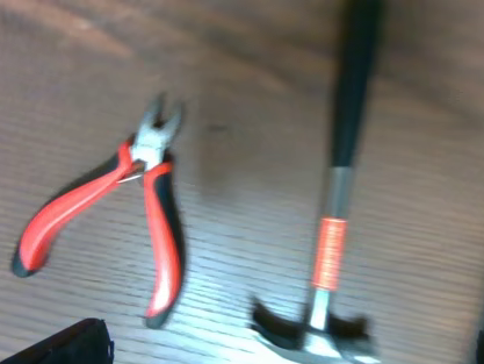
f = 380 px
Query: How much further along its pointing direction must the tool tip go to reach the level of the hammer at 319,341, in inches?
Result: 2.8 in more.
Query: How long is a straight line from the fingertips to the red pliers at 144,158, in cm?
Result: About 11.9 cm straight-line.
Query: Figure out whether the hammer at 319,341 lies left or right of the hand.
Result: Going by the photo, right.
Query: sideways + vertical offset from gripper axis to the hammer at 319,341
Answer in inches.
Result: Move the gripper 0.5 in to the right and 2.8 in down.
